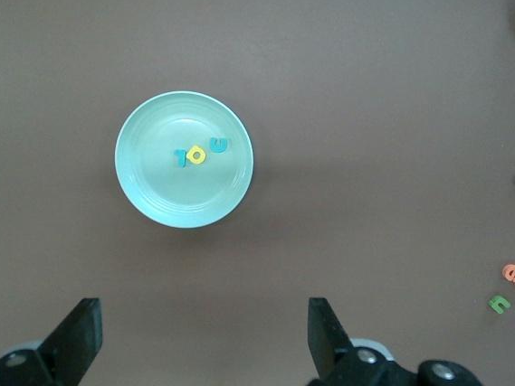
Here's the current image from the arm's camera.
Locate a green plate with one point. If something is missing from the image, reply 'None'.
x=153, y=188

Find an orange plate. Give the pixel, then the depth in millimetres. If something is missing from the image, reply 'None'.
None

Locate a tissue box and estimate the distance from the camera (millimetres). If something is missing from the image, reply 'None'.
None

